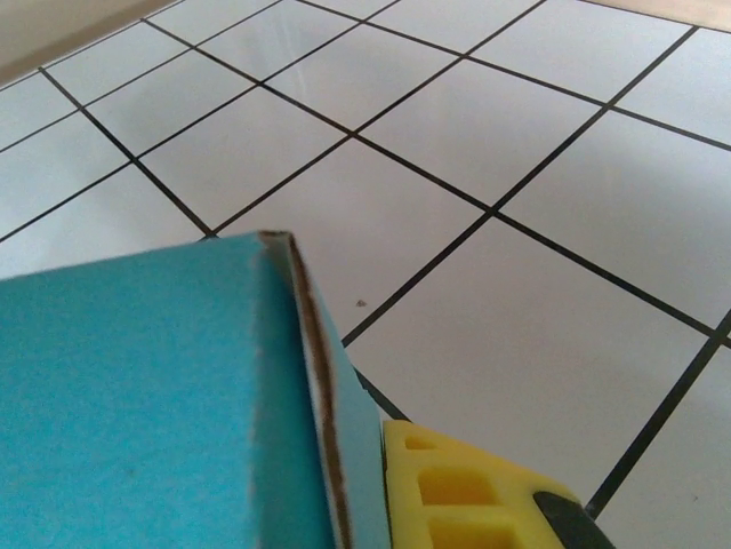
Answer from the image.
Estimate depth: pixel (105, 55). Roughly is fine. Write numbers in words. Thirty-nine centimetres.
depth of pixel (273, 134)
Roughly is fine. Write numbers in words. Twenty-eight centimetres.
is the camera less than 85 centimetres away from pixel (69, 73)
Yes or no? Yes.
